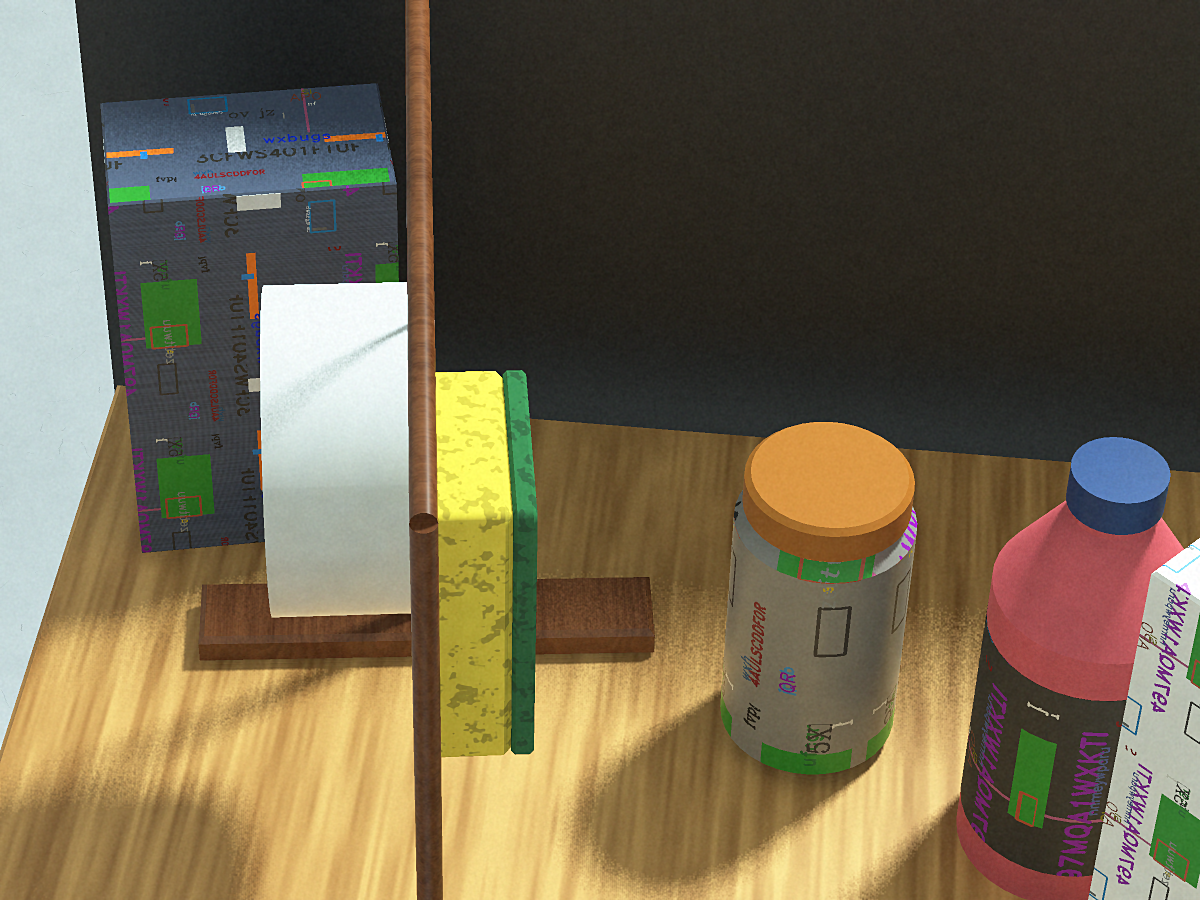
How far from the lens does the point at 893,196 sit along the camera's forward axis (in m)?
1.18

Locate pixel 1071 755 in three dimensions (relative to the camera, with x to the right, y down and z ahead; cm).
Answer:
(14.8, 9.6, 100.0)

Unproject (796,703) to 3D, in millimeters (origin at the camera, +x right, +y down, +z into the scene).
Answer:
(65, 84, 1058)

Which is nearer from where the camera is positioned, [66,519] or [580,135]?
[580,135]

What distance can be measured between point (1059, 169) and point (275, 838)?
0.38 meters

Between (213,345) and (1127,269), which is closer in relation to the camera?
(213,345)

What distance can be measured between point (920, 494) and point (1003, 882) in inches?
7.60

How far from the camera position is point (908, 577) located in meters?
1.04

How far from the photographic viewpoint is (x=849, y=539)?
1.01 meters

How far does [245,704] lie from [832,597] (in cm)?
21.8

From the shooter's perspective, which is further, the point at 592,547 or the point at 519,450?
the point at 592,547

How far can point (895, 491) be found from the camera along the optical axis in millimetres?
1023

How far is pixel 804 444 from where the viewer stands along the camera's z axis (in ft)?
3.41

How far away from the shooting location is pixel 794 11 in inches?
44.42

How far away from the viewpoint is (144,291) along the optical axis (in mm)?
1081

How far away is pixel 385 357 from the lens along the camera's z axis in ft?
3.08

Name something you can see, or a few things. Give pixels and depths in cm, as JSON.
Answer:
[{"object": "bottle", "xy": [1061, 673], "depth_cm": 97.9}]

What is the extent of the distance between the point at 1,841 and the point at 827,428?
30.6 centimetres
